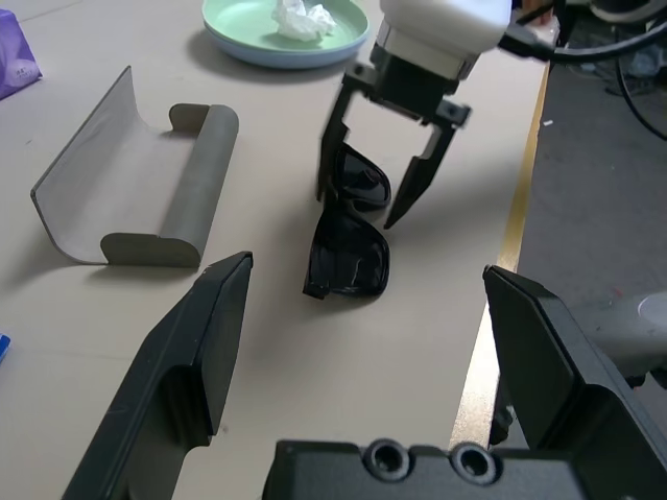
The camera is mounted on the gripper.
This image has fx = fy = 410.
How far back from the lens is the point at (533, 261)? 1330 millimeters
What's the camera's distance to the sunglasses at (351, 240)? 270 millimeters
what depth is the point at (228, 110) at 345 millimeters
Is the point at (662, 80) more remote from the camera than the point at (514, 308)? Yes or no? yes
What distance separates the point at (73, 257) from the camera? 258 millimeters
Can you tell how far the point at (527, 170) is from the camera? 364 millimeters
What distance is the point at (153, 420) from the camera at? 69 millimeters
